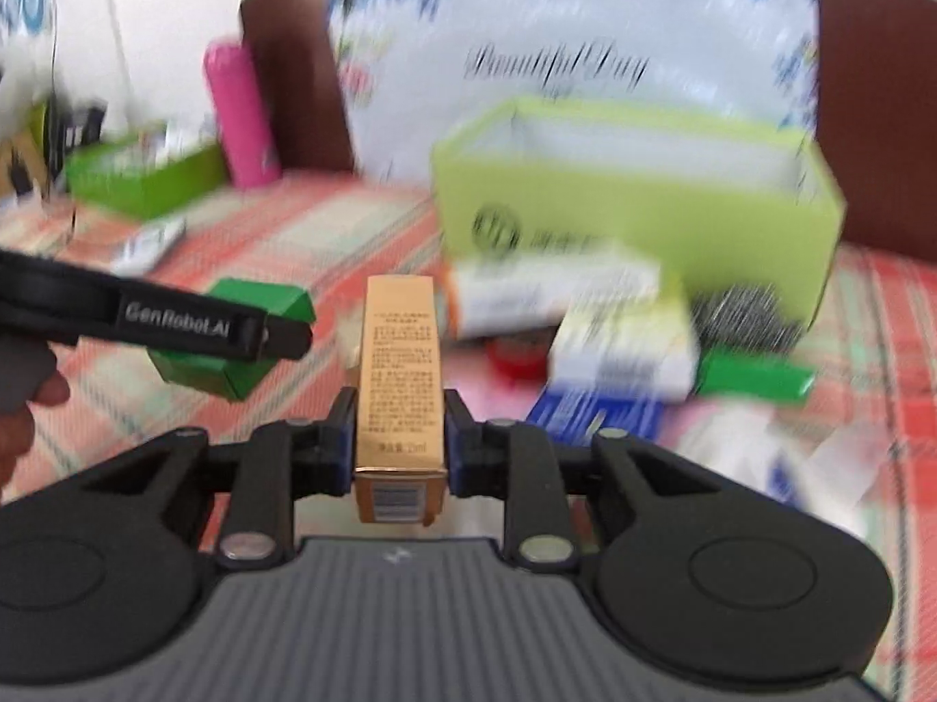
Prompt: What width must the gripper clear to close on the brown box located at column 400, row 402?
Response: 0.021 metres

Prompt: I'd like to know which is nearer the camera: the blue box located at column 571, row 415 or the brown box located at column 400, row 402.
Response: the brown box

